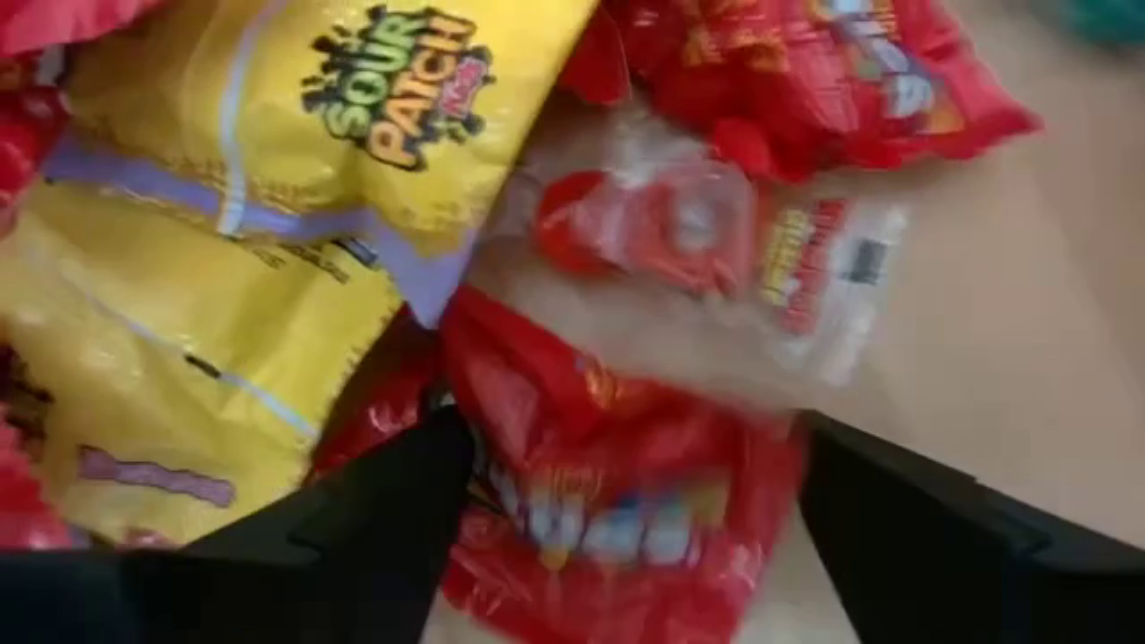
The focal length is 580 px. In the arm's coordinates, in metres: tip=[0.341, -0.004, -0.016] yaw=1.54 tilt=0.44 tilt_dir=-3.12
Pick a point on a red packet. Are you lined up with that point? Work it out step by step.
Red packet: at (609, 492)
Going straight down, the gripper lands at: (631, 424)
Error right in the picture ≈ -0.005 m
Error up in the picture ≈ -0.010 m
Picture right, in the arm's axes = (cos(yaw), sin(yaw)) = (cos(1.54), sin(1.54)) = (0.031, 1.000)
Picture up, in the arm's axes = (-sin(yaw), cos(yaw)) = (-1.000, 0.031)
Move = error right × picture right + error up × picture up = -0.005 × (0.031, 1.000) + (-0.010) × (-1.000, 0.031) = (0.010, -0.005) m
Target = tip + move = (0.341, -0.004) + (0.010, -0.005) = (0.351, -0.009) m
Length of the move = √(0.010² + (-0.005)²) = 0.011 m
Lined up (within 0.02 m)? 0.011 < 0.02, so yes
